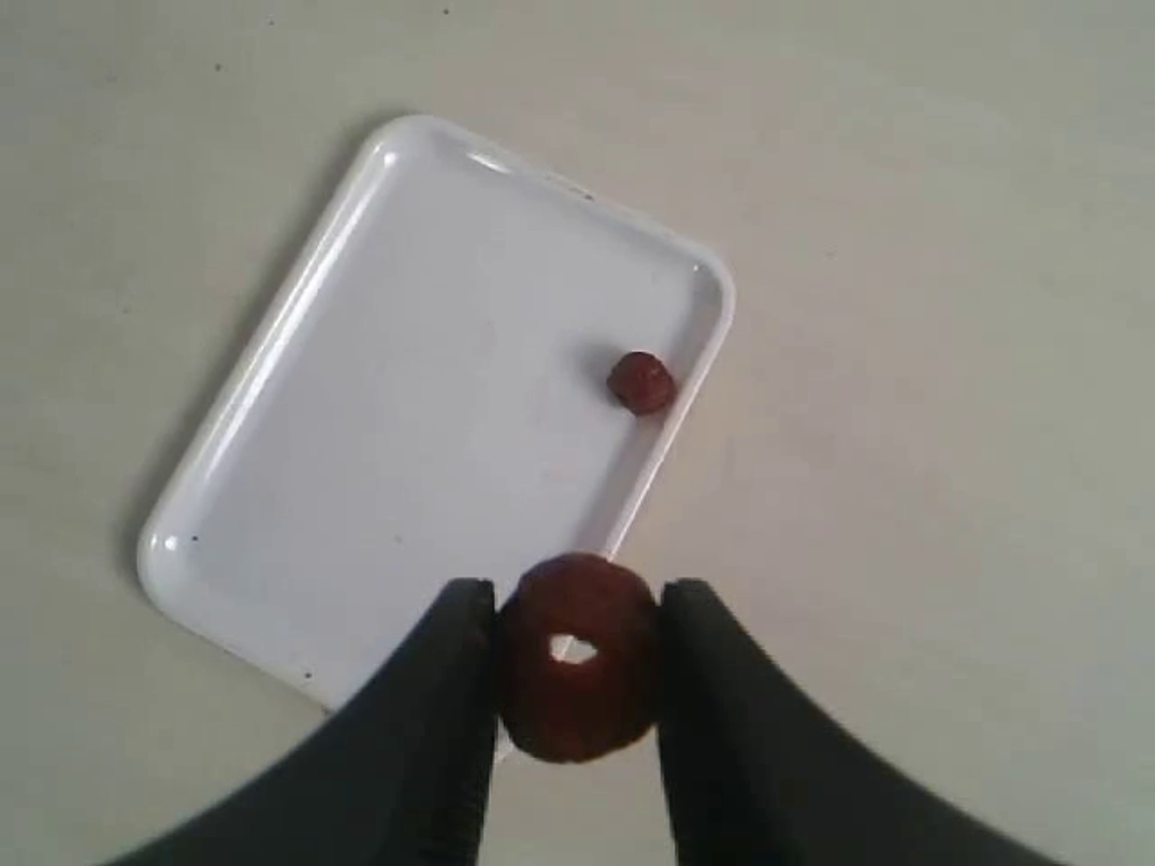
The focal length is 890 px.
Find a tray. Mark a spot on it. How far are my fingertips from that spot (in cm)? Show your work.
Where the fingertips would meet: at (570, 634), depth ≈ 12.0 cm
Tray: at (415, 432), depth ≈ 41.9 cm
Forward = object depth - fingertip depth = 41.9 - 12.0 = 29.9 cm
Right of the fingertips ≈ -7.4 cm
Down from the fingertips ≈ -1.6 cm
Total distance = √(forward² + right² + down²) = √(29.9² + (-7.4)² + (-1.6)²) = 30.8 cm
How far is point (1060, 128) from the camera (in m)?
0.426
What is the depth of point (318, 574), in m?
0.413
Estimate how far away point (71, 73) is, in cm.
45.6
